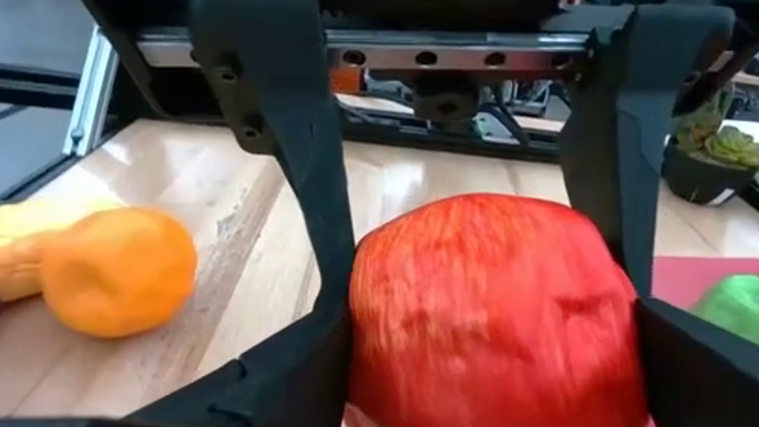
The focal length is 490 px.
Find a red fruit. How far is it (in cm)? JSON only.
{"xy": [497, 406], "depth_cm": 8.5}
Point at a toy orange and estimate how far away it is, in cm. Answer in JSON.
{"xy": [120, 261], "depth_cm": 25.6}
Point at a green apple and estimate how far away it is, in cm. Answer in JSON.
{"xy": [750, 304], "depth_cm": 27.4}
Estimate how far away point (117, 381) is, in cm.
25.8
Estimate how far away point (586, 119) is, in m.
0.139
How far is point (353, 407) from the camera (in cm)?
9.5
